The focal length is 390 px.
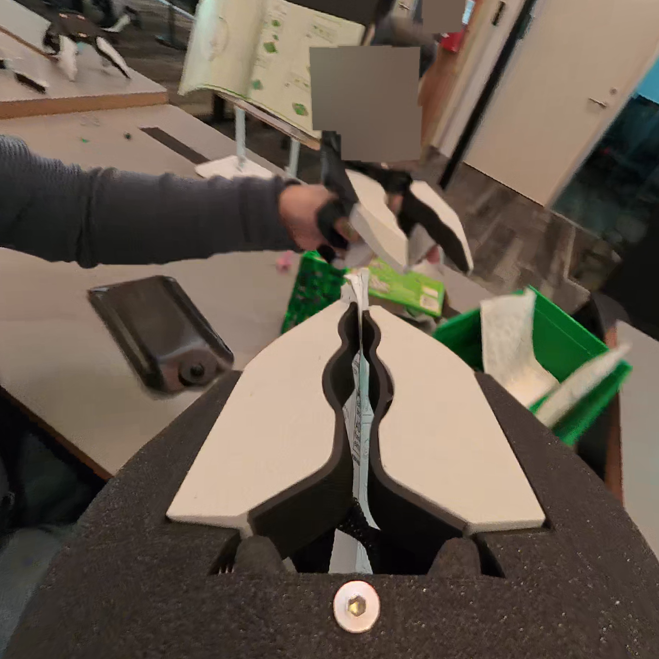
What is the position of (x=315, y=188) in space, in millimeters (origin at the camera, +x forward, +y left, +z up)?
(346, 10, 123)

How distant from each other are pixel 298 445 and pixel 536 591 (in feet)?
0.148

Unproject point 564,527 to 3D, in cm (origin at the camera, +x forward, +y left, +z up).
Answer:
(5.9, -3.8, -3.2)

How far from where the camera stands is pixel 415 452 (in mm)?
73

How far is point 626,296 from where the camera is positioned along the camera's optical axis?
1068mm

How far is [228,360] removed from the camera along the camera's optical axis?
54.0 centimetres

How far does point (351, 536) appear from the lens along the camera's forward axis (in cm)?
40.5

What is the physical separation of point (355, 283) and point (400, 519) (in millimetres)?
87

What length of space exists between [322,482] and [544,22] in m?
4.207

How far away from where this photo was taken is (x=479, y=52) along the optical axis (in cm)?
328.9

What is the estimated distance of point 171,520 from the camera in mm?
65

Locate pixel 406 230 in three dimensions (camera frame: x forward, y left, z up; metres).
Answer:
(0.319, -0.066, 0.081)

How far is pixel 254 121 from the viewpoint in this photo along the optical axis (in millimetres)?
2981

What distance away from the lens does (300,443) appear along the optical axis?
3.02 inches

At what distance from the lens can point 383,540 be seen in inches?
15.32
